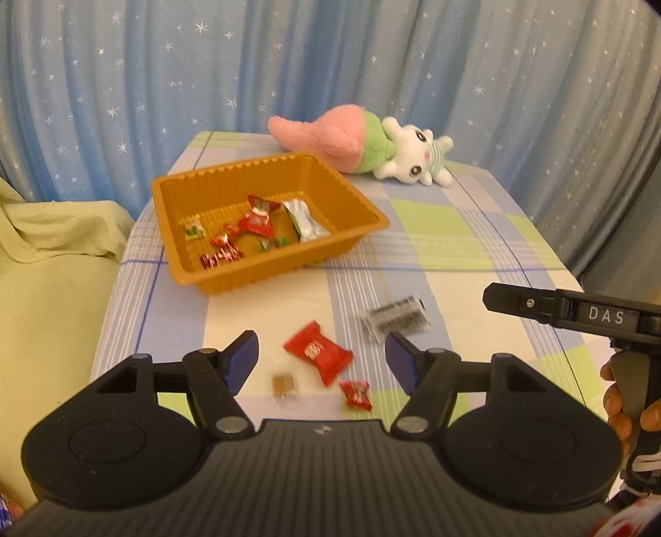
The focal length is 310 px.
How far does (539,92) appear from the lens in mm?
702

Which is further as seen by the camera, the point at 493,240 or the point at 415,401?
the point at 493,240

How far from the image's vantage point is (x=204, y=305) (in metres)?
0.343

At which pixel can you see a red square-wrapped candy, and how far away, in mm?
[318,351], 300 mm

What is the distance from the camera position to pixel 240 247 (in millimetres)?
407

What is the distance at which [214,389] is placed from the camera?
0.241 ft

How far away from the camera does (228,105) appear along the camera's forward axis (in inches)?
26.50

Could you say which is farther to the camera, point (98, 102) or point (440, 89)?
point (440, 89)

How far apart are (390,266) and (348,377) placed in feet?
0.612

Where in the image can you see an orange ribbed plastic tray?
(193, 272)

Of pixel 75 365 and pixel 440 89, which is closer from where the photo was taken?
pixel 75 365

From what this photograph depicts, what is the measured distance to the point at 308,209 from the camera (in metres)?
0.495

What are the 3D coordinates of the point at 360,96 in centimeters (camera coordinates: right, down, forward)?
(8.8, -39.7, 66.2)

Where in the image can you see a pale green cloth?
(49, 269)

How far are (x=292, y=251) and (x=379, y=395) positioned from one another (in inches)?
7.09

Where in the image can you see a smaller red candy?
(356, 394)

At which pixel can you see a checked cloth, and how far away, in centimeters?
[454, 231], 53.0 centimeters

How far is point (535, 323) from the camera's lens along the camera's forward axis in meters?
0.400

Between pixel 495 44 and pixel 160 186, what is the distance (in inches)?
33.49

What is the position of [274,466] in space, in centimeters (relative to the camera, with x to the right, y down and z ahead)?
(-0.9, 3.8, 4.8)

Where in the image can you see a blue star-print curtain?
(123, 83)

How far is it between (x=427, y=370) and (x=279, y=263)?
0.280 m

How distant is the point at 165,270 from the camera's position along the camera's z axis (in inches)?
14.42
